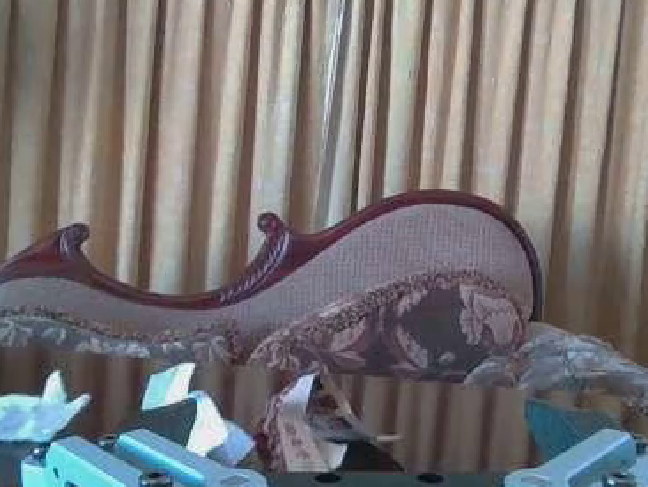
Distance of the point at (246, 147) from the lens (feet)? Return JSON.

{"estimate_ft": 8.3}

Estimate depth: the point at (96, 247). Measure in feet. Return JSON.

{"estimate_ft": 8.3}

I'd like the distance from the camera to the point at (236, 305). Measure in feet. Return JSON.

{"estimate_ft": 6.6}

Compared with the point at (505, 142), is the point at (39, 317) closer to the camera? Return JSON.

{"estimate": true}

